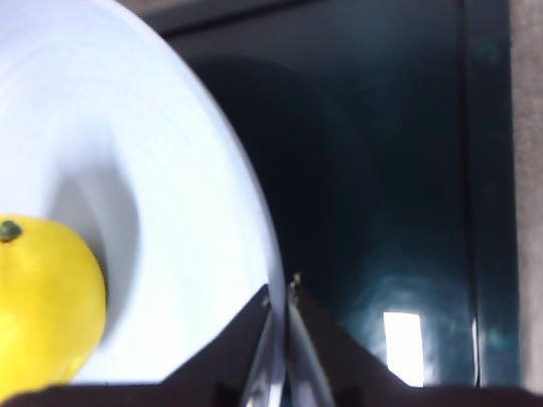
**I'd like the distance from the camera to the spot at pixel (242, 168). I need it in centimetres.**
11.3

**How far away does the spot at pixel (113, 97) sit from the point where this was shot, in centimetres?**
16.2

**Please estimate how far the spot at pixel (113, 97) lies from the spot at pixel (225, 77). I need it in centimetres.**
4.1

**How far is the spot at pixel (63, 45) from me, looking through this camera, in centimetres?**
16.1

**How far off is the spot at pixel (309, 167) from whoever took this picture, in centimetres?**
16.1

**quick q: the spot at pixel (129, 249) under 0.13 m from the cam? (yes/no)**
no

